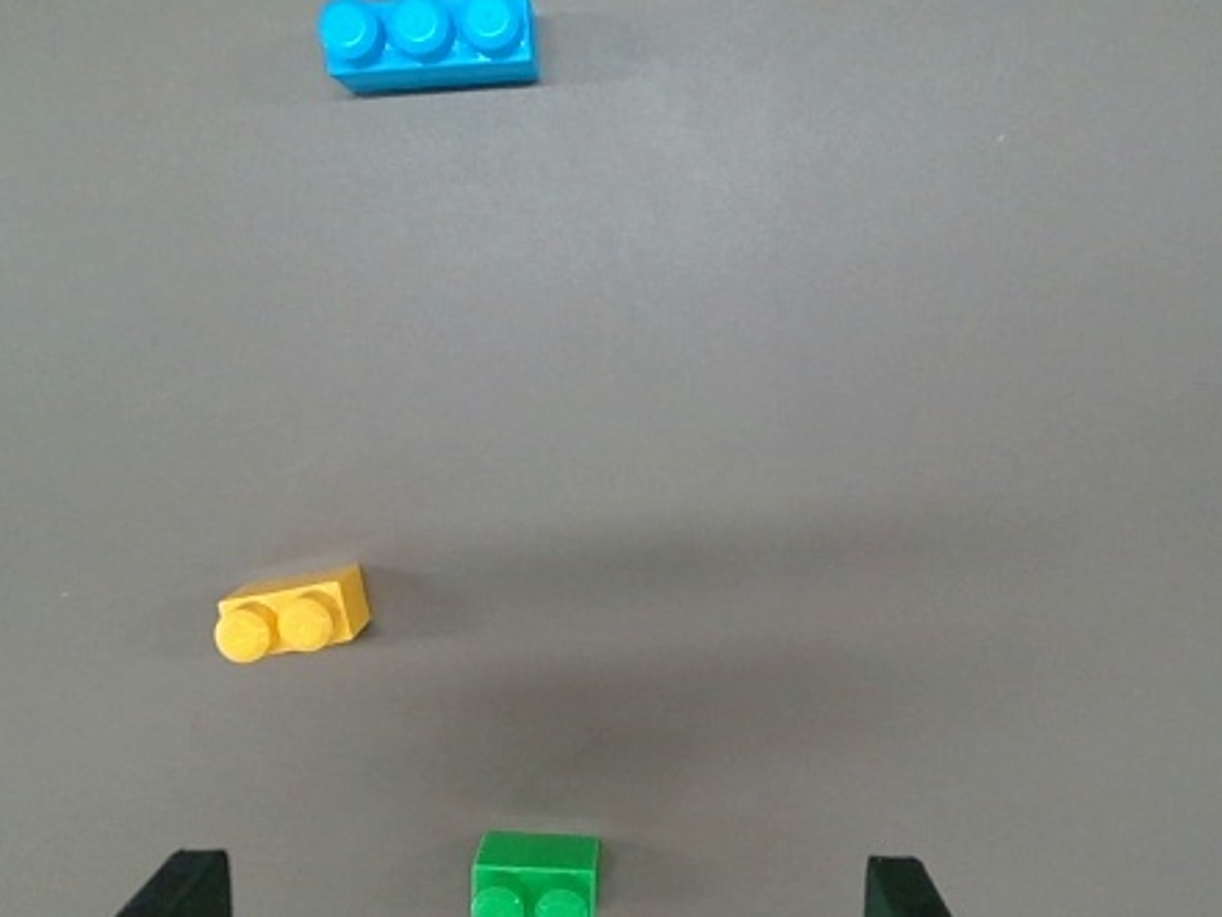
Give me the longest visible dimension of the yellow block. 75 millimeters.
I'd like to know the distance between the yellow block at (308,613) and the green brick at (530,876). 174 millimeters.
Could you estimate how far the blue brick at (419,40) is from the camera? 480 millimeters.
